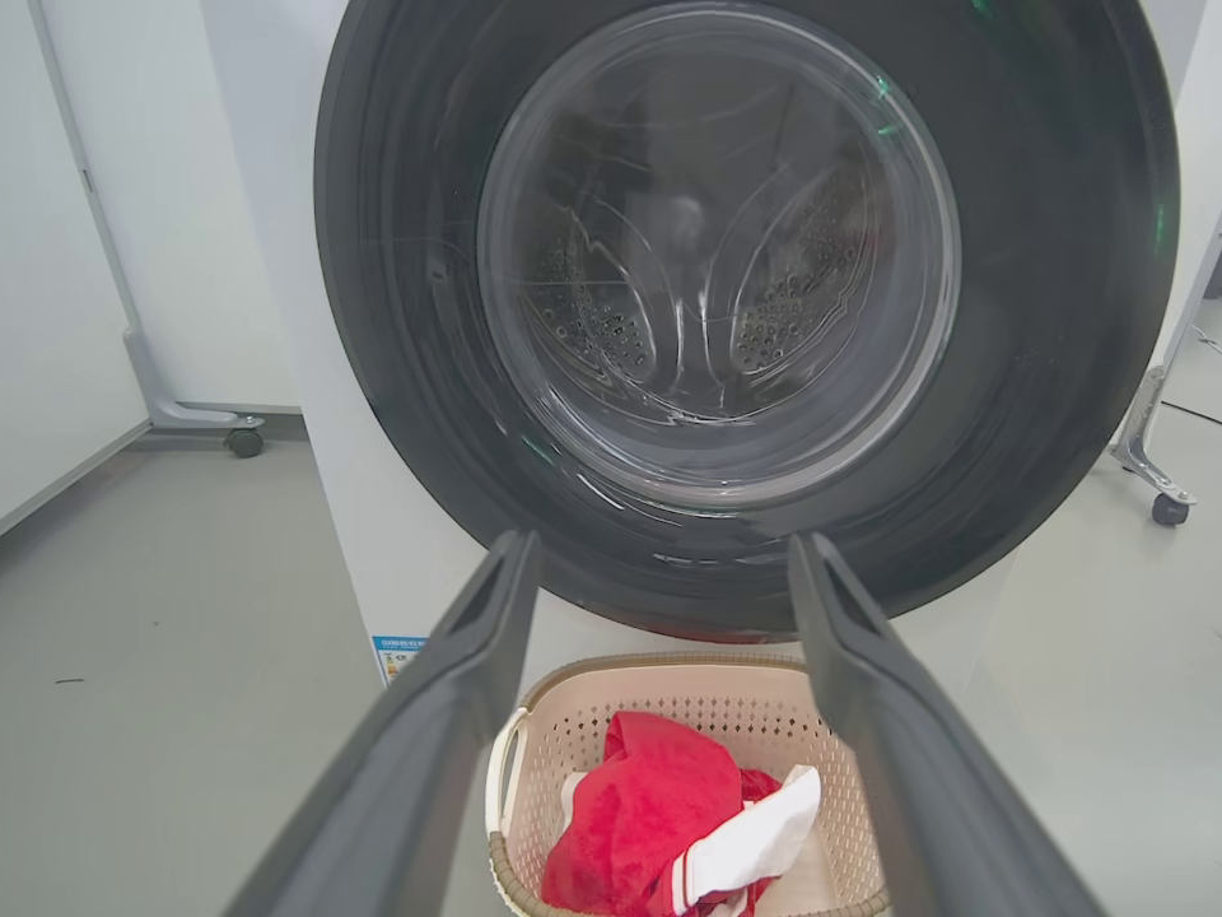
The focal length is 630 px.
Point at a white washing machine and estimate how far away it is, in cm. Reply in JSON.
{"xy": [722, 256], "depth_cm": 43.0}
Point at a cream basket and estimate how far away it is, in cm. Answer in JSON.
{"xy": [740, 696], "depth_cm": 53.2}
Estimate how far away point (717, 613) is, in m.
0.433
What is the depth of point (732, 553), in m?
0.451
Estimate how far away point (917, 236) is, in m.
0.386
